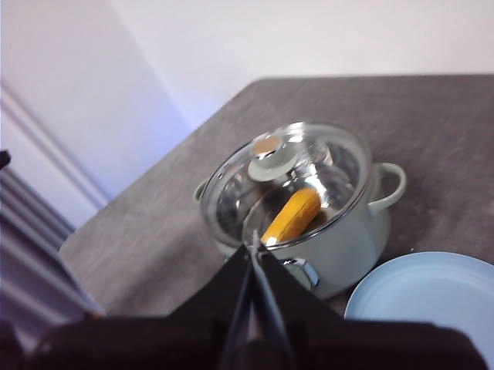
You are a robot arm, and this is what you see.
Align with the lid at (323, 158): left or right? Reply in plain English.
Easy: right.
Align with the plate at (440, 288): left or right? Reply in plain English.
Easy: right.
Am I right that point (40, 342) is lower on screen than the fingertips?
Yes.
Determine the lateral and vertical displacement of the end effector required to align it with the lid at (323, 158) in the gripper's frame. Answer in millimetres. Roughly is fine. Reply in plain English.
Move the gripper 108 millimetres right and 83 millimetres down.
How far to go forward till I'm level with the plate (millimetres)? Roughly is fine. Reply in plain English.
225 millimetres forward.
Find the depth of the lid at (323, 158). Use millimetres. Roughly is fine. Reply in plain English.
It's 530 millimetres away.
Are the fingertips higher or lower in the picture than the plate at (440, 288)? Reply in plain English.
The fingertips are higher in the picture.
